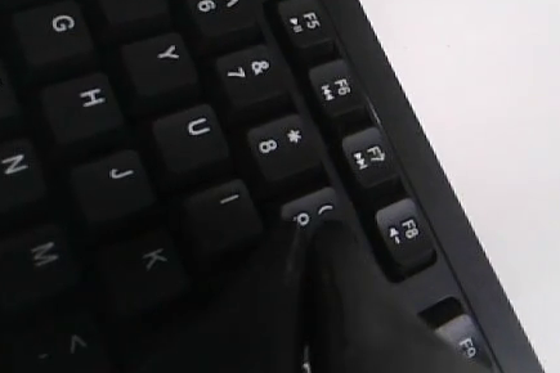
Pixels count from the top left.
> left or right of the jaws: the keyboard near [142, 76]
left
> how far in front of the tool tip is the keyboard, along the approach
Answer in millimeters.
38
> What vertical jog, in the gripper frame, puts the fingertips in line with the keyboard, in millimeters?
up: 33
